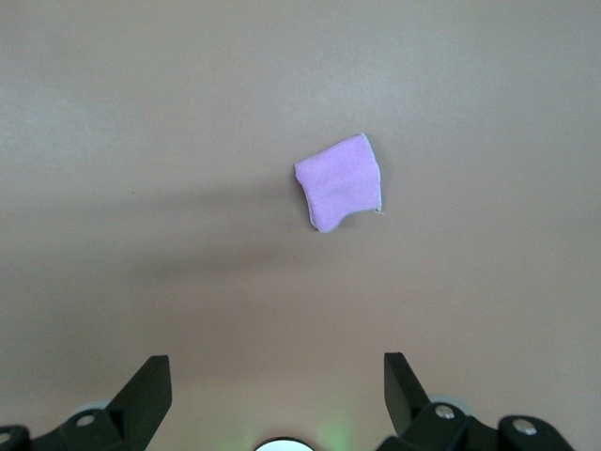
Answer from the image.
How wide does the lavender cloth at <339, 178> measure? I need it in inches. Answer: roughly 4.5 inches
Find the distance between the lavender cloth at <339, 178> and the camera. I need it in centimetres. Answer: 53.9 centimetres or so.
